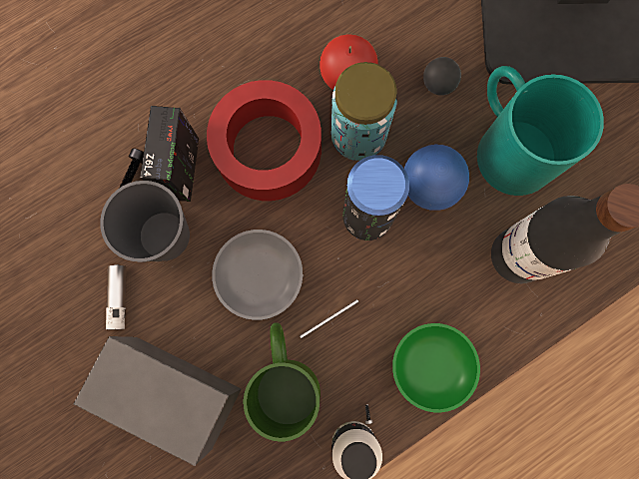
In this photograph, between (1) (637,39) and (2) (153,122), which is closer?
(2) (153,122)

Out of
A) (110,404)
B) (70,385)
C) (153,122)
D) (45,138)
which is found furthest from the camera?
(45,138)

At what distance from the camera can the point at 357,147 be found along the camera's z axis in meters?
0.599

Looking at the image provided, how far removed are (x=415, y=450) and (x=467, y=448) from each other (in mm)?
105

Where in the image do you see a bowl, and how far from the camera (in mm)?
(436, 367), 607 mm

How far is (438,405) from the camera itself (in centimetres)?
58.8

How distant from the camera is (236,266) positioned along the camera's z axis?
626 millimetres

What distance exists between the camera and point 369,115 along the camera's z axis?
0.531m

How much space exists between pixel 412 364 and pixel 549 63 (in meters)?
0.359

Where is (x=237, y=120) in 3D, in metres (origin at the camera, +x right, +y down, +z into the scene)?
(-0.086, -0.125, 0.629)

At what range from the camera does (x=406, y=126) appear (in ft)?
2.149

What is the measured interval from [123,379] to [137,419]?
37 mm

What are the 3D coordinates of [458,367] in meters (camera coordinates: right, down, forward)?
(0.140, 0.129, 0.605)

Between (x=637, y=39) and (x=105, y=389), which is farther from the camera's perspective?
(x=637, y=39)

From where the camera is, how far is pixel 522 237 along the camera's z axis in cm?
52.9

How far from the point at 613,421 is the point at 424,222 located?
2.811 feet

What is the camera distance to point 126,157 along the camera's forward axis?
25.66 inches

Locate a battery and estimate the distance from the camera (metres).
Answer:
[116, 297], 0.608 metres

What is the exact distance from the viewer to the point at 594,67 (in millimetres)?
654
